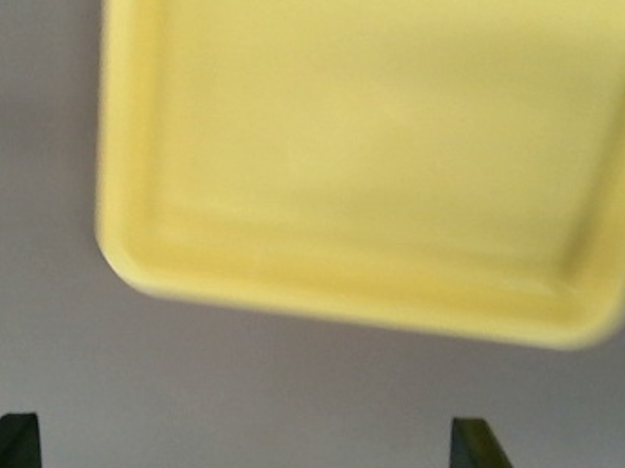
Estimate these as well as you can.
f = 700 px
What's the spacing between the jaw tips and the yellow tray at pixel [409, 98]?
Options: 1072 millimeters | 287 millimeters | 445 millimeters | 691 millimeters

287 millimeters

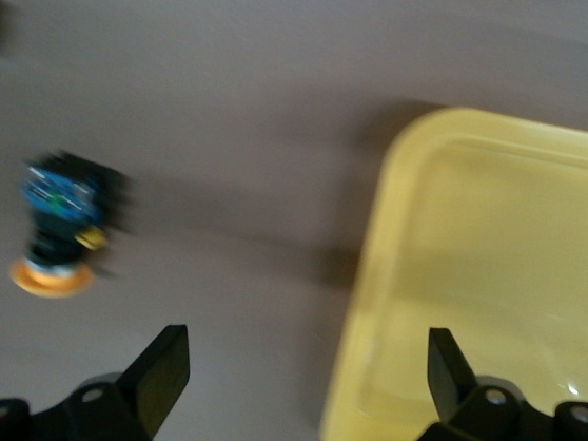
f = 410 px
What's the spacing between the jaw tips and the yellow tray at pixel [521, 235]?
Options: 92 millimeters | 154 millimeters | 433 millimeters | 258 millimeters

154 millimeters

